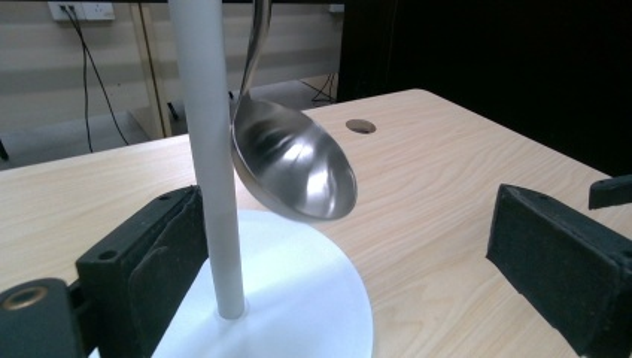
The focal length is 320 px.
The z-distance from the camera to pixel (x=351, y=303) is 249 millimetres.
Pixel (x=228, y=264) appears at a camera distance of 195 millimetres.
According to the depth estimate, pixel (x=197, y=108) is 136 millimetres from the camera.
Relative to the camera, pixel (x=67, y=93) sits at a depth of 1110 millimetres.
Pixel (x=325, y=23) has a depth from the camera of 1683 millimetres.
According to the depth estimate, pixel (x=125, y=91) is 1226 millimetres from the camera.
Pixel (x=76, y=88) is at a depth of 1118 millimetres.
